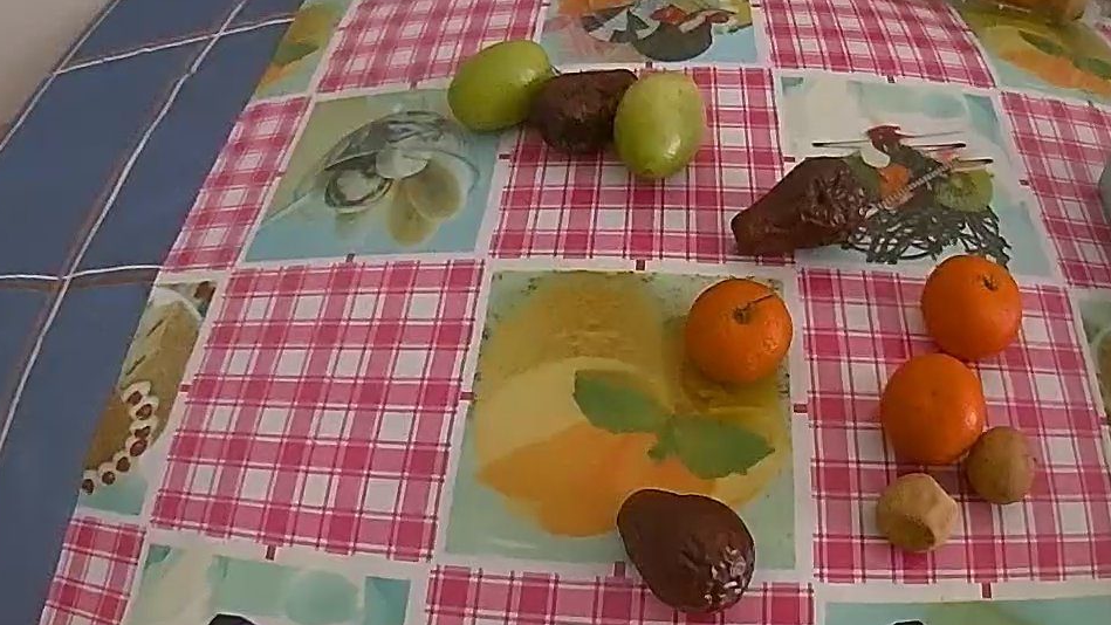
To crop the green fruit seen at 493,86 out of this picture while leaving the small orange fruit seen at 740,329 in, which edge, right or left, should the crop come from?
Left.

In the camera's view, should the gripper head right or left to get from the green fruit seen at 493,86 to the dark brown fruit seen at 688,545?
Right.

